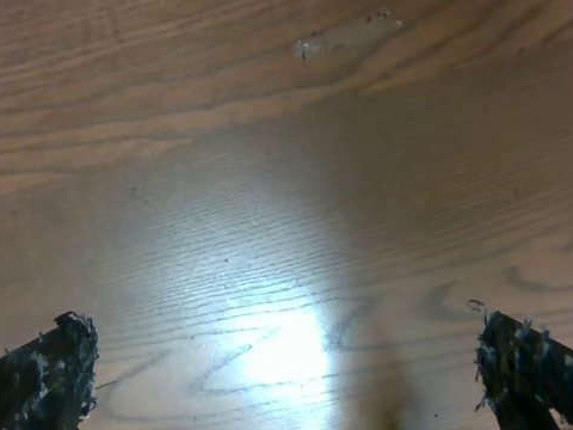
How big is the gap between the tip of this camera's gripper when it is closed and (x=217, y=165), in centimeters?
23.7

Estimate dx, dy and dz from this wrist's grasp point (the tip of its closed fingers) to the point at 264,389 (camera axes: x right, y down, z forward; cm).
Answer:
(-1.9, 13.5, 27.9)

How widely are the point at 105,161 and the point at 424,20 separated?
10.66 inches

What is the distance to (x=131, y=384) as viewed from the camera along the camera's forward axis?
365mm

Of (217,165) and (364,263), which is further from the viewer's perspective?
(364,263)

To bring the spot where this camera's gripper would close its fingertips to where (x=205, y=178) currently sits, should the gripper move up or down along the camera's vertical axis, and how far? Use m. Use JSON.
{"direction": "up", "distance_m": 0.064}

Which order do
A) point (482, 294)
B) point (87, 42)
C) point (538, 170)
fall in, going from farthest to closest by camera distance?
point (482, 294) > point (538, 170) > point (87, 42)

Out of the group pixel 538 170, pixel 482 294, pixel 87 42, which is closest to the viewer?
pixel 87 42

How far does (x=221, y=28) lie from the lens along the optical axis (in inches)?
11.27

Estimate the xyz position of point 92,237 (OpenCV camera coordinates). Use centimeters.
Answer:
(-16.5, 1.9, 32.5)

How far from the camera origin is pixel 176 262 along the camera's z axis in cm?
33.4

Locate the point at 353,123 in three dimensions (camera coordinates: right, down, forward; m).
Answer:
(0.054, -0.073, 0.310)

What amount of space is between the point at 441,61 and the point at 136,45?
0.763 feet

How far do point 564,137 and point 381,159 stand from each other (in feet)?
0.50

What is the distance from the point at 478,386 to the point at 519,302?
0.311ft

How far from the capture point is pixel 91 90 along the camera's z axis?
293mm

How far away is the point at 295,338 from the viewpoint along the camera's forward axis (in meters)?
0.36

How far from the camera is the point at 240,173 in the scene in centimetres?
31.6

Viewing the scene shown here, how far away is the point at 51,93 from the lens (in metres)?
0.29

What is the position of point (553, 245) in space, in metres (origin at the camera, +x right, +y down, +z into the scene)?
(0.236, 0.027, 0.346)

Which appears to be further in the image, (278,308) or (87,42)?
(278,308)

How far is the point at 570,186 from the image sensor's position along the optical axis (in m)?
0.33

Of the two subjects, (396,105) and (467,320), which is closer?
(396,105)

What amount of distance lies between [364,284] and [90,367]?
28.0cm

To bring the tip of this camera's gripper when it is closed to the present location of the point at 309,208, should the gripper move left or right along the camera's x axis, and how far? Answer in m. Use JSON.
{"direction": "right", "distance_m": 0.022}

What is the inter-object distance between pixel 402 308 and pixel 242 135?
210 millimetres

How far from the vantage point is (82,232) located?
323mm
